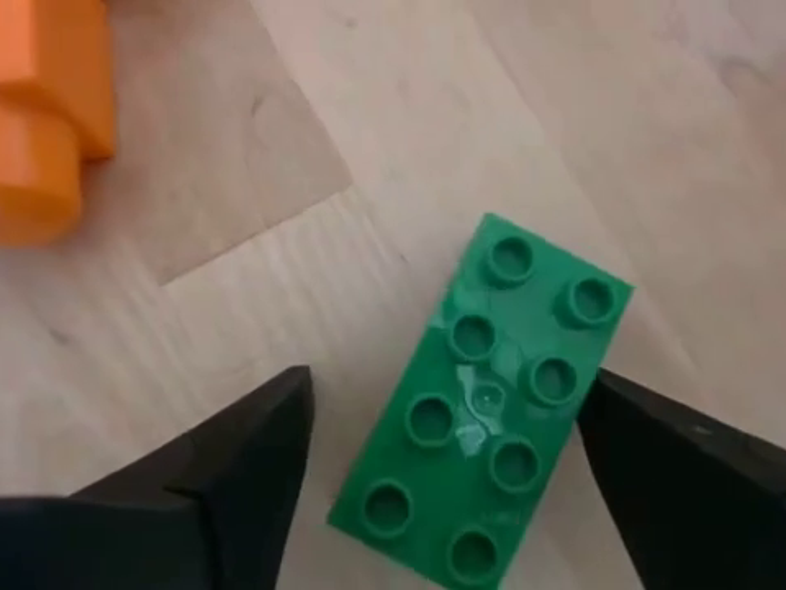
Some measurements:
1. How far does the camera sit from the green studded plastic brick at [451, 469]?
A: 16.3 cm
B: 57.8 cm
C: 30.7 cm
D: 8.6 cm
D
